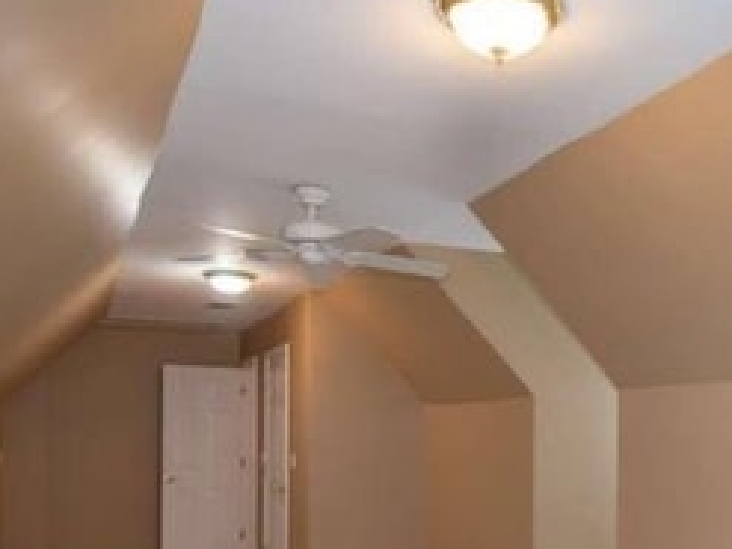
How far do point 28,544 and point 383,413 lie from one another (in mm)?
3921

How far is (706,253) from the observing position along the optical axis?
342 cm

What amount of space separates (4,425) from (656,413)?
6768mm

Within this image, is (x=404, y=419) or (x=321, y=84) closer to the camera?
(x=321, y=84)

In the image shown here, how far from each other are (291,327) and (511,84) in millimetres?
5180

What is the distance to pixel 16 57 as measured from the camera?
2207 millimetres

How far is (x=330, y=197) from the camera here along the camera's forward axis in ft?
15.1

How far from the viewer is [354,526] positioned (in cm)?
731

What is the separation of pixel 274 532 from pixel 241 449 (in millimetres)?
1685

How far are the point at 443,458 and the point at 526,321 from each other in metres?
1.76

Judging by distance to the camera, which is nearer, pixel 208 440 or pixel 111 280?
pixel 111 280

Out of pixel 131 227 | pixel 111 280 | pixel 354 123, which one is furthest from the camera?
pixel 111 280

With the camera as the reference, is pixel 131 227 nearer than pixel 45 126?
No

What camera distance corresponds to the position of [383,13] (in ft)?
8.90

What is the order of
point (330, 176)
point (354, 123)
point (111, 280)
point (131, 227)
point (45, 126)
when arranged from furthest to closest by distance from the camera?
point (111, 280)
point (131, 227)
point (330, 176)
point (354, 123)
point (45, 126)

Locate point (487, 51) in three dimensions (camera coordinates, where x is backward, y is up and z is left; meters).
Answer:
(-2.59, 0.59, -0.34)

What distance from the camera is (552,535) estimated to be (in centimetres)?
586

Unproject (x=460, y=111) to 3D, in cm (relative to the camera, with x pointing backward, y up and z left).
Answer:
(-339, 56, -35)

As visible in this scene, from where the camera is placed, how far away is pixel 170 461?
962cm

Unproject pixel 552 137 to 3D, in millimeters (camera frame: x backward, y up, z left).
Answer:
(-3514, 503, -701)

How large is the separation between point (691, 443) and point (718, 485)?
277 mm

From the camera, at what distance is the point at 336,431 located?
24.3 ft

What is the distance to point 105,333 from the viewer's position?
992 cm
